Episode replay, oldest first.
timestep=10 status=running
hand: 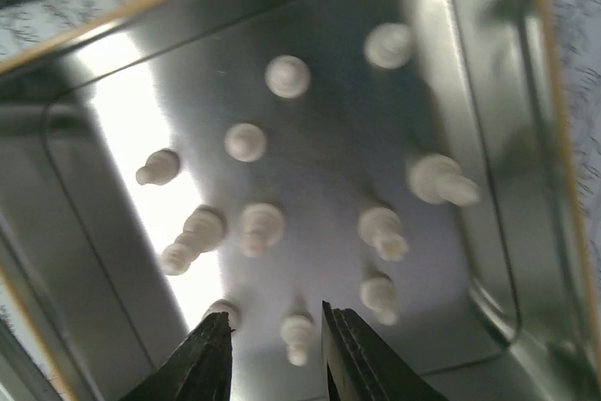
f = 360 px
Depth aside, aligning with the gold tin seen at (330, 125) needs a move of 0.019 metres to the right and 0.037 metres up.
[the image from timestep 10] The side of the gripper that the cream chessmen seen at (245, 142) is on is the left.
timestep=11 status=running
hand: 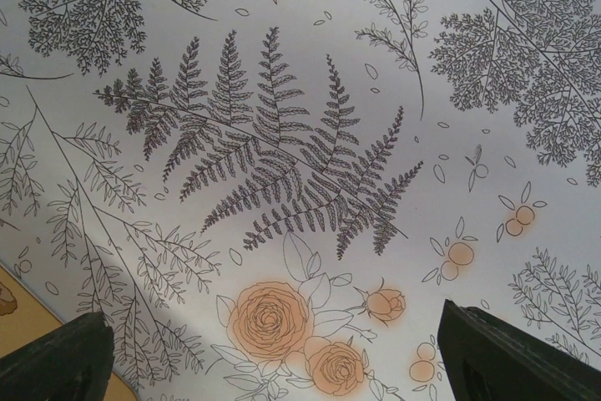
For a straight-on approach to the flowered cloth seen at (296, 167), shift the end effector 0.005 metres to the right and 0.013 metres up.
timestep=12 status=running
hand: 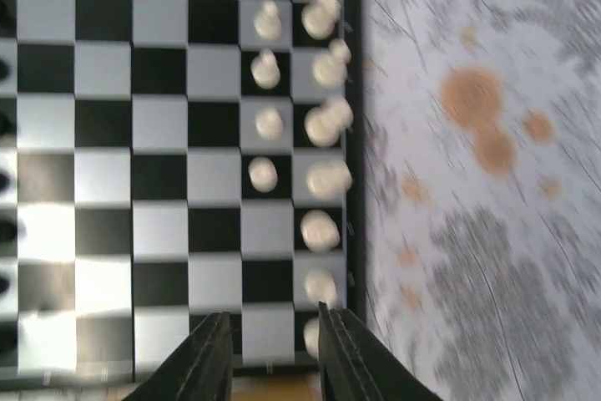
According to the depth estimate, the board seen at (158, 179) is 0.211 metres from the camera.
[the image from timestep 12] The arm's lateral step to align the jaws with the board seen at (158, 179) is 0.075 metres to the left.
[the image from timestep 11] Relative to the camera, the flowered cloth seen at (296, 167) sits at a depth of 0.172 metres.
